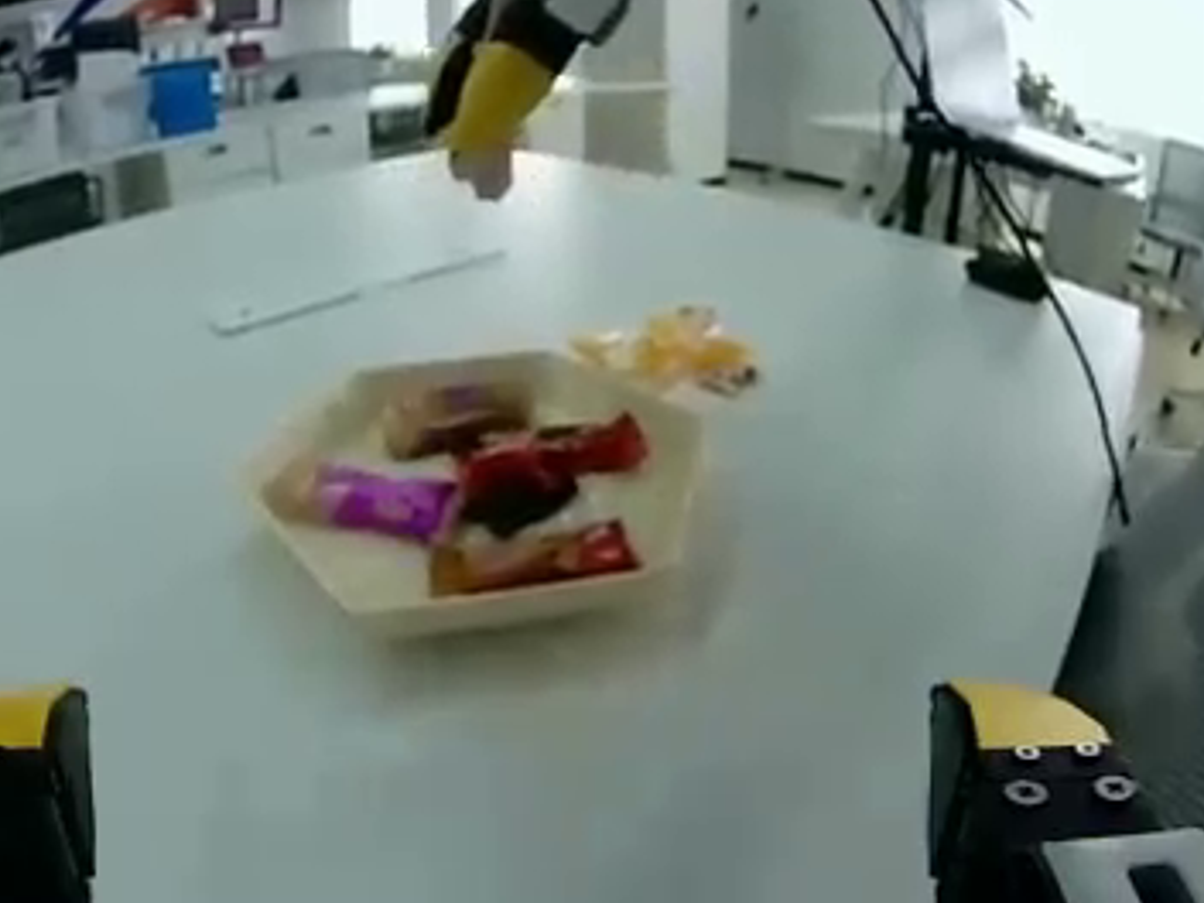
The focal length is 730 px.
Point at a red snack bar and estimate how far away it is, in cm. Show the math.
Pixel: (596, 548)
Opposite edges: (429, 575), (632, 544)
Size in pixels = √((632 - 429)² + (575 - 544)²) = 205 px
Real size ≈ 8.3 cm
Distance = focal length · real size / size in pixels = 730 · 8.3 / 205 = 29.6 cm
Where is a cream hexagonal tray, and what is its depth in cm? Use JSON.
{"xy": [367, 572], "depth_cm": 29.6}
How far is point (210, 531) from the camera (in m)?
0.33
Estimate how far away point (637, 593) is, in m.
0.28
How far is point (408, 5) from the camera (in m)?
5.38
